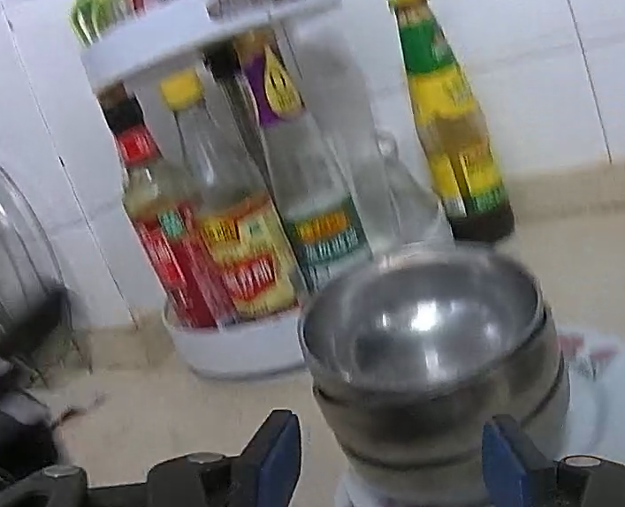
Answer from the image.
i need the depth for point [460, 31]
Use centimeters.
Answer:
65.5
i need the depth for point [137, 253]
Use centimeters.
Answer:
71.8
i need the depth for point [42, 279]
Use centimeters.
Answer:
71.3
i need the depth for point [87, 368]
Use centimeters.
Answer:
76.2
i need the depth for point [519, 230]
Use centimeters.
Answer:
66.5
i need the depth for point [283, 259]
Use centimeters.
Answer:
54.2
